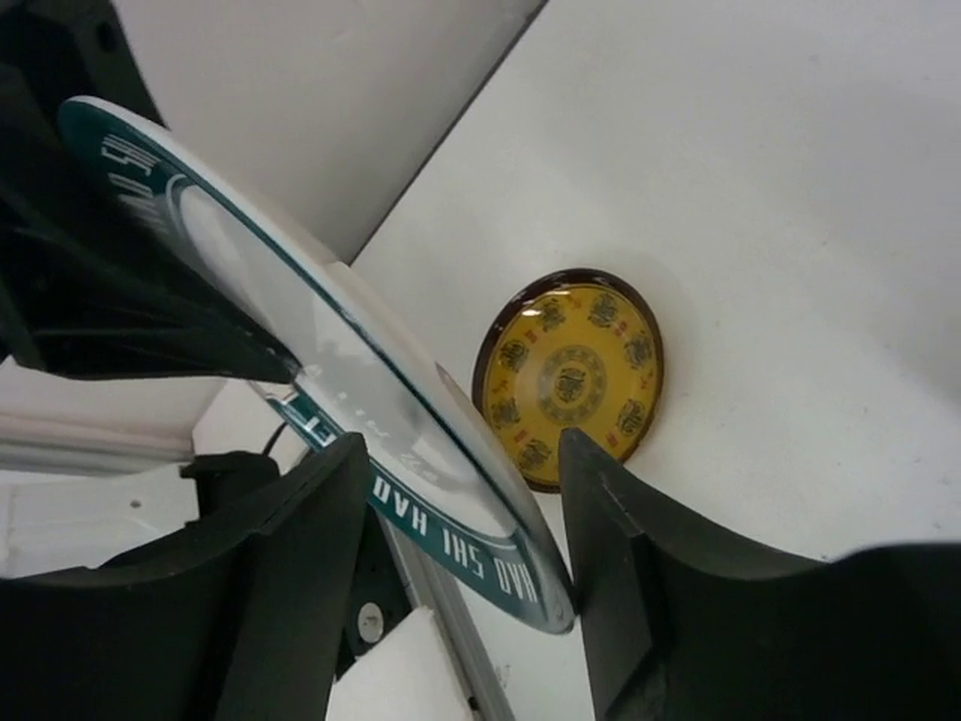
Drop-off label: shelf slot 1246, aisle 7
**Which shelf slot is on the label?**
Slot 1246

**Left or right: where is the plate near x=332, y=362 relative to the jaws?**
left

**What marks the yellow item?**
It has a ring of dark ornate motifs around a round central emblem, with small red marks between them.

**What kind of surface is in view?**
It is a plain white, flat surface like a tabletop.

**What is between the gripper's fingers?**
It is a white plate with a dark green rim, held at a tilt.

